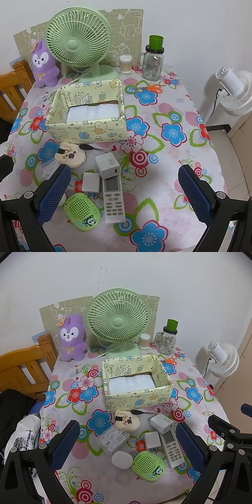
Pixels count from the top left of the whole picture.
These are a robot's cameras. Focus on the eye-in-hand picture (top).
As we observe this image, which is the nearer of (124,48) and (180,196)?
(180,196)

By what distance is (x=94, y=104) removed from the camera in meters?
0.448

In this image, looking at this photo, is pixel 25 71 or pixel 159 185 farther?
pixel 25 71

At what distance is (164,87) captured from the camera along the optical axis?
0.520m

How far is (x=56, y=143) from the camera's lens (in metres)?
0.372

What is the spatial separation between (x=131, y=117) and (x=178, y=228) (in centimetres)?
34.0

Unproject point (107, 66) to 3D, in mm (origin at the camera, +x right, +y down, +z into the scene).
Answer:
(-82, -263, 571)

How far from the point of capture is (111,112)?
1.401 feet

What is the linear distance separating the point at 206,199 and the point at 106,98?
0.399 meters

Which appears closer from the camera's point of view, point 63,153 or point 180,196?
point 180,196

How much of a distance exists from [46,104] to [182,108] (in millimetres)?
508

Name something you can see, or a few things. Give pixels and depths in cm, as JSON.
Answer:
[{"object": "green round speaker", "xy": [82, 211], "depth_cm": 25.7}, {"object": "white charger block", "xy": [108, 162], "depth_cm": 29.9}, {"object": "flowered table", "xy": [170, 189], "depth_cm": 29.5}, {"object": "white remote control", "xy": [113, 195], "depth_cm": 27.5}]

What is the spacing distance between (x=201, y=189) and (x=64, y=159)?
1.012 feet

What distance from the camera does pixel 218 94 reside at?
24.29 inches

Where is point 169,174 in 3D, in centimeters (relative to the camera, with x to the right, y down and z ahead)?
(10.9, 12.0, 31.9)

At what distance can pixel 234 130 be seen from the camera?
42.63 inches

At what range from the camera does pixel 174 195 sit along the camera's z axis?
0.937ft

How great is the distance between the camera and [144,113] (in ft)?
1.433
